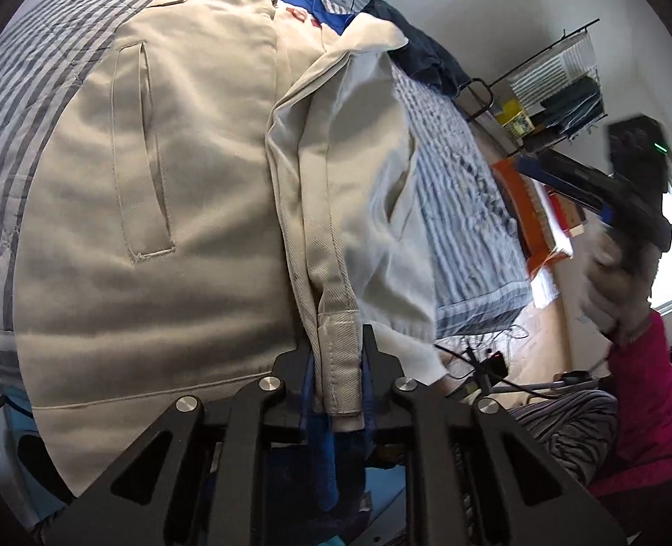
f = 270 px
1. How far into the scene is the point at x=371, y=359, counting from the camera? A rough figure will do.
approximately 9 centimeters
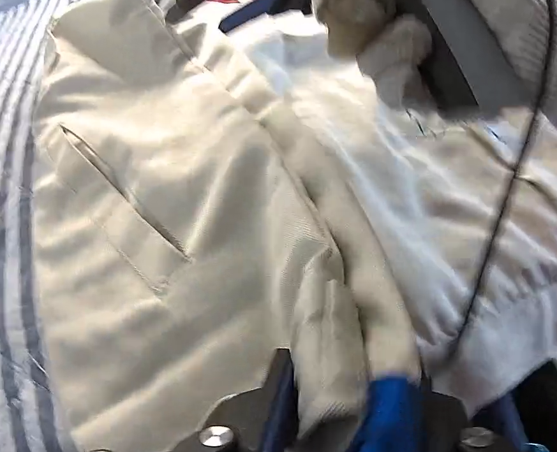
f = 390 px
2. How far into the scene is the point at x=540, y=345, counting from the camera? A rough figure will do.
approximately 20 centimeters
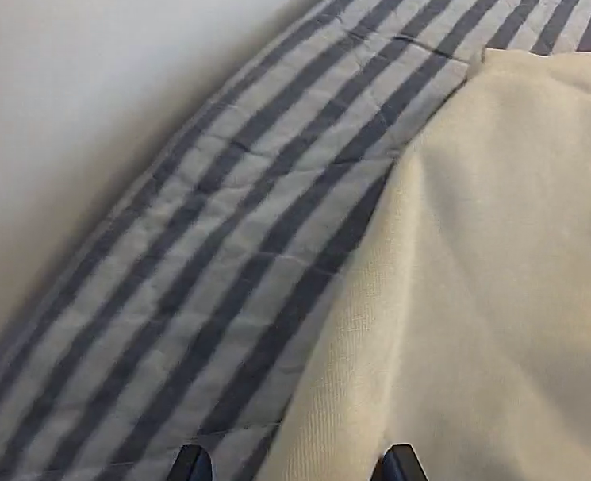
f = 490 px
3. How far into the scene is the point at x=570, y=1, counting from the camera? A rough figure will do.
approximately 29 centimeters
